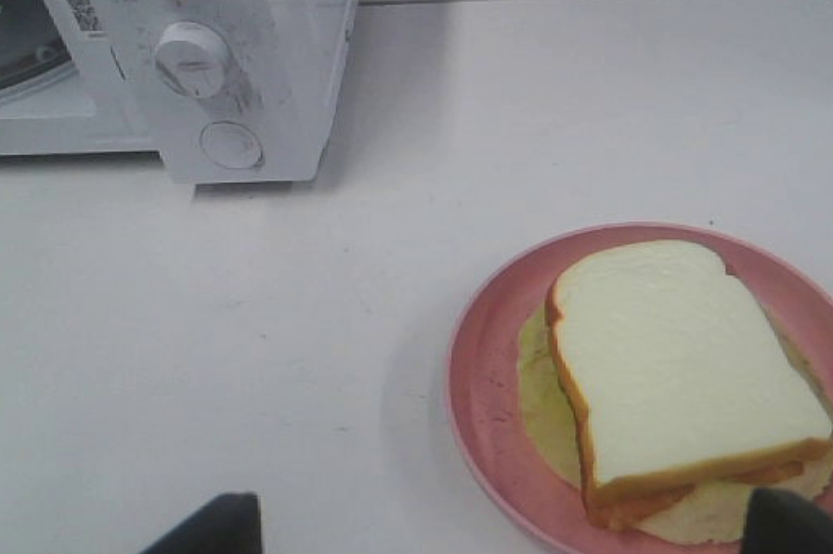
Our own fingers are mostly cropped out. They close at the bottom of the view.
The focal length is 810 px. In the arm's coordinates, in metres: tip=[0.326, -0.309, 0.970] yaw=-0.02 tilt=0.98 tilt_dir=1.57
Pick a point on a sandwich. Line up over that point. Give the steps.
Sandwich: pixel (680, 372)
Where the gripper would land: below the image
Offset right in the image ≈ 0.083 m
Offset up in the image ≈ 0.159 m
Image right, in the arm's axes = (cos(yaw), sin(yaw)) = (cos(-0.02), sin(-0.02)) = (1.000, -0.020)
Image up, in the arm's axes = (-sin(yaw), cos(yaw)) = (0.020, 1.000)
Move = offset right × image right + offset up × image up = 0.083 × (1.000, -0.020) + 0.159 × (0.020, 1.000) = (0.086, 0.157) m
Goal = tip + move = (0.326, -0.309) + (0.086, 0.157) = (0.412, -0.152) m
Length of the move = √(0.086² + 0.157²) = 0.179 m
Already lined up (within 0.02 m)? 0.179 ≥ 0.02, so no
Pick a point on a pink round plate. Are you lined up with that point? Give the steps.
Pink round plate: pixel (486, 421)
Where the gripper would land: below the image
Offset right in the image ≈ -0.007 m
Offset up in the image ≈ 0.160 m
Image right, in the arm's axes = (cos(yaw), sin(yaw)) = (cos(-0.02), sin(-0.02)) = (1.000, -0.020)
Image up, in the arm's axes = (-sin(yaw), cos(yaw)) = (0.020, 1.000)
Move = offset right × image right + offset up × image up = -0.007 × (1.000, -0.020) + 0.160 × (0.020, 1.000) = (-0.004, 0.160) m
Goal = tip + move = (0.326, -0.309) + (-0.004, 0.160) = (0.322, -0.149) m
Length of the move = √((-0.004)² + 0.160²) = 0.160 m
Lined up (within 0.02 m)? 0.160 ≥ 0.02, so no
